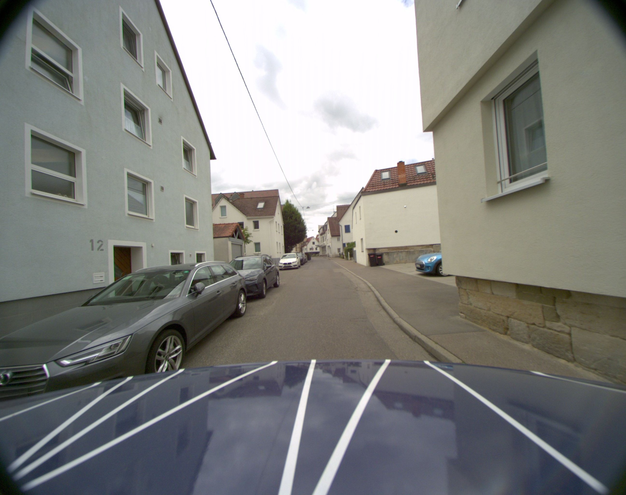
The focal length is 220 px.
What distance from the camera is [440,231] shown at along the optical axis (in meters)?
4.36

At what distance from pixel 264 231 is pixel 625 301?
81.4ft

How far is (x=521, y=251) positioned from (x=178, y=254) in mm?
10763

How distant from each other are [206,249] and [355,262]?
57.0ft

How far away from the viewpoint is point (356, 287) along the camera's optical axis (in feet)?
31.7

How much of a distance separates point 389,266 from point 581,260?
14336 mm

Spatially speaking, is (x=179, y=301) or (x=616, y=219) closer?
(x=616, y=219)

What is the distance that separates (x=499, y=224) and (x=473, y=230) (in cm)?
48

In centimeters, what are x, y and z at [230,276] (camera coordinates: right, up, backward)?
(-211, -66, -553)

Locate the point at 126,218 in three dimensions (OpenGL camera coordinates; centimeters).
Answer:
(-595, 100, -695)

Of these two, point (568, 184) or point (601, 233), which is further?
point (568, 184)

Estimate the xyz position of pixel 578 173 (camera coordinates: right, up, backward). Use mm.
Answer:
(2506, 722, -2087)

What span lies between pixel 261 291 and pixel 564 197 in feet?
22.5

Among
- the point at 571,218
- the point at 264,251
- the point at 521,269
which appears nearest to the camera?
the point at 571,218

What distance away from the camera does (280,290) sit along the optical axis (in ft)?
32.3

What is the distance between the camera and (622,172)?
1789 millimetres

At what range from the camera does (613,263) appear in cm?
187

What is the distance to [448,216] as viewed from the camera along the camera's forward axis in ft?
13.3

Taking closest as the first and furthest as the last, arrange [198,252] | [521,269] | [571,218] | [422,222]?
[571,218] → [521,269] → [198,252] → [422,222]

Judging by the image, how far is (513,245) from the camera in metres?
2.81

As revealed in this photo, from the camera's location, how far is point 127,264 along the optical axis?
290 inches

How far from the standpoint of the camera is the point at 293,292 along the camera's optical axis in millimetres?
8964

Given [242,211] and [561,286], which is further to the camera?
[242,211]
